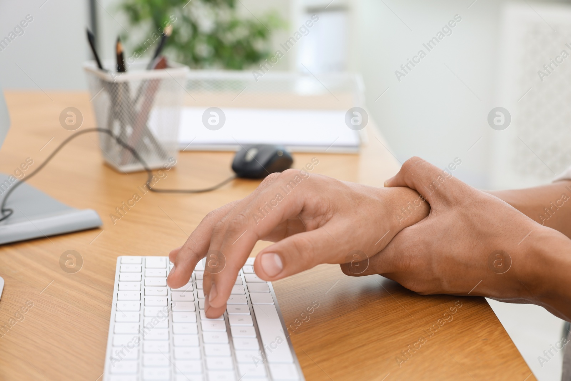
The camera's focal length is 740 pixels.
Tell me the distance between the camera and the black computer mouse.
Answer:
approx. 86.4 cm
Tell me the distance between the camera and the surface at (40, 246).
Answer:
approx. 67.4 cm
Tell me the distance between the camera and the surface at (233, 314).
Answer:
approx. 56.3 cm
Tell me the distance between the camera and the surface at (167, 322).
Answer:
approx. 54.9 cm
